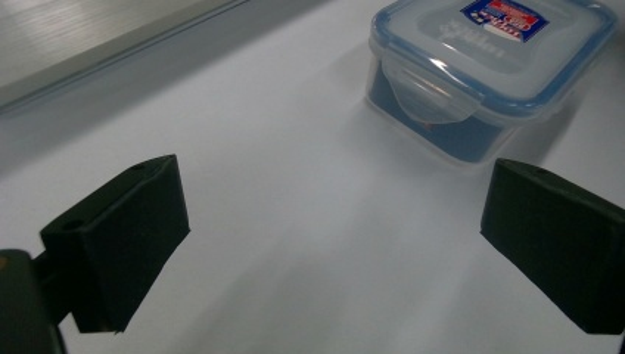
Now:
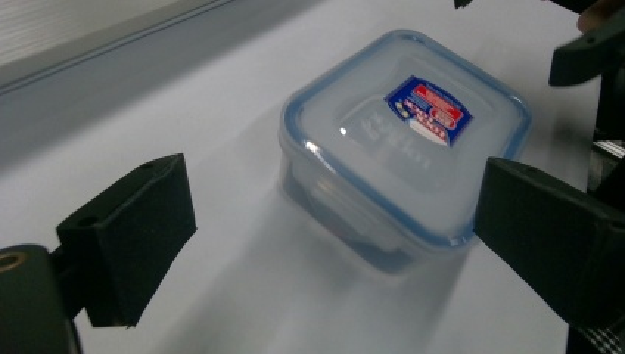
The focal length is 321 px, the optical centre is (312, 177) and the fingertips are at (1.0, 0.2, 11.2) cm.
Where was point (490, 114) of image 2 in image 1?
[567, 19]
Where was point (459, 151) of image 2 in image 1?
[533, 45]
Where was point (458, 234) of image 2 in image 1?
[533, 101]
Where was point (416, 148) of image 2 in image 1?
[490, 43]
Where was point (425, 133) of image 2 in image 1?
[499, 33]
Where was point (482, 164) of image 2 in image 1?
[558, 56]
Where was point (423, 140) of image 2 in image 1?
[497, 38]
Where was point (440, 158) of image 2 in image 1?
[513, 50]
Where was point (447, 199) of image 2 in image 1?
[521, 78]
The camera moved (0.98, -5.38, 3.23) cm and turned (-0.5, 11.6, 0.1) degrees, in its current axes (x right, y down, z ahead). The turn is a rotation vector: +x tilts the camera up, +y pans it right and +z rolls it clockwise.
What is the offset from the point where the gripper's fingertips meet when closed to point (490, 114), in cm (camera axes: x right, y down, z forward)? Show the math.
Same point in image 1: (567, 19)
Lens distortion: small
Corrected for the turn = (567, 19) rotated by (0.5, -11.6, -0.1) degrees = (475, 35)
Shift in y = 35 - 114 = -79 px
Pixels from centre = 35 - 177 = -142 px
Depth = (focal length * move down - pixels from centre * move ahead) / shift = (321 * (-5.38) - (-142) * 3.23) / (-79) = (-1726.98 - (-458.66)) / (-79) = -1268.32 / (-79) = 16.1 cm
Right of the camera = (x - centre x) * depth / focal length = (490 - 312) * 16.1 / 321 = 8.9 cm
Down from the camera = (y - centre y) * depth / focal length = (114 - 177) * 16.1 / 321 = -3.2 cm
From the fingertips = (right, down, depth) - fingertips = (8.9, -3.2, 16.1) - (1.0, 0.2, 11.2) = (7.9, -3.4, 4.9) cm
Between the fingers? no
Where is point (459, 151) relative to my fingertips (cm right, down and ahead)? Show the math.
Same point in image 1: (533, 45)
Lens distortion: small
Corrected for the turn = (533, 45) rotated by (0.5, -11.6, -0.1) degrees = (448, 56)
Shift in y = 56 - 151 = -95 px
Pixels from centre = 56 - 177 = -121 px
Depth = (focal length * move down - pixels from centre * move ahead) / shift = (321 * (-5.38) - (-121) * 3.23) / (-95) = (-1726.98 - (-390.83)) / (-95) = -1336.15 / (-95) = 14.1 cm
Right of the camera = (x - centre x) * depth / focal length = (459 - 312) * 14.1 / 321 = 6.5 cm
Down from the camera = (y - centre y) * depth / focal length = (151 - 177) * 14.1 / 321 = -1.1 cm
From the fingertips = (right, down, depth) - fingertips = (6.5, -1.1, 14.1) - (1.0, 0.2, 11.2) = (5.5, -1.3, 2.9) cm
Between the fingers? no
